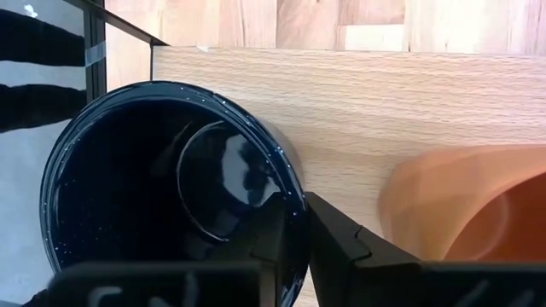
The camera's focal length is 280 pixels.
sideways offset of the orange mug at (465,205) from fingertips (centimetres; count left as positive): -4
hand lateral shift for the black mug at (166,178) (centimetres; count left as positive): 7
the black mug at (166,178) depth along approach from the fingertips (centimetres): 4
